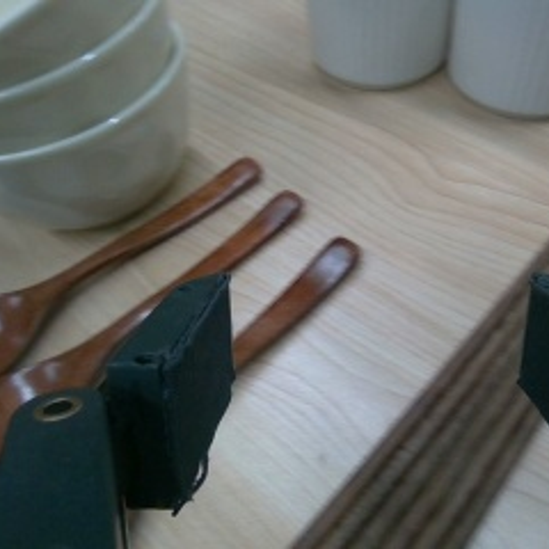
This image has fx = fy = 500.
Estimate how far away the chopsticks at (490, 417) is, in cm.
16.2
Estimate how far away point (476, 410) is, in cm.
16.9
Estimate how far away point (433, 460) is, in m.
0.160
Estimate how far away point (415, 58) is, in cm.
27.3
